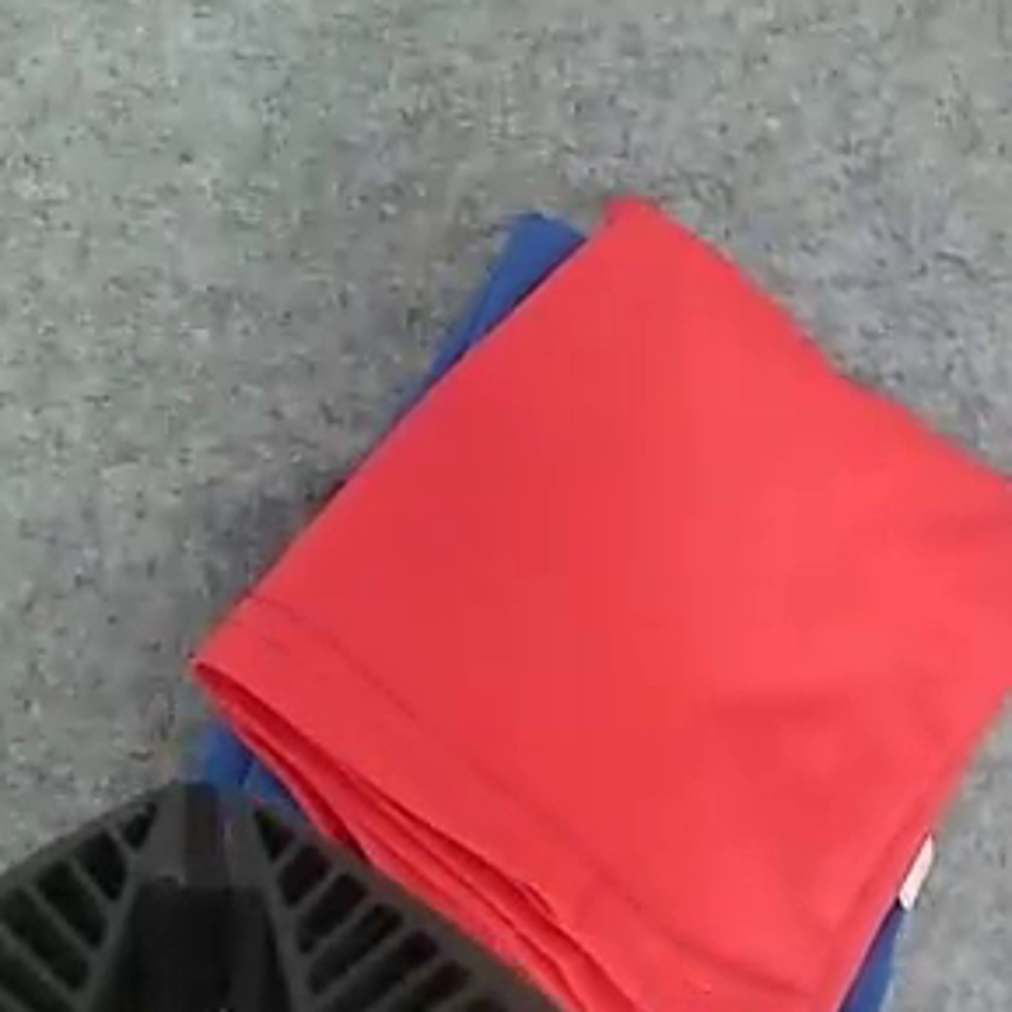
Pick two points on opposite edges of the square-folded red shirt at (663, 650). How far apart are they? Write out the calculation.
True size ≈ 14.3 cm
Opposite edges: (395, 430), (912, 855)
Size in pixels = sqrt((912 - 395)^2 + (855 - 430)^2) = 669 px
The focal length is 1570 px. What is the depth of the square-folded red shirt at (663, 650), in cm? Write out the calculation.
Depth = focal length * true size / size in pixels = 1570 * 14.3 / 669 = 33.6 cm
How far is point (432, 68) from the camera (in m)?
0.41
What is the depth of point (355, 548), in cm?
32.4
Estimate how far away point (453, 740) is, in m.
0.32
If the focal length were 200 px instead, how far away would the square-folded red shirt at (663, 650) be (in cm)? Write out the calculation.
Depth = focal length * true size / size in pixels = 200 * 14.3 / 669 = 4.3 cm
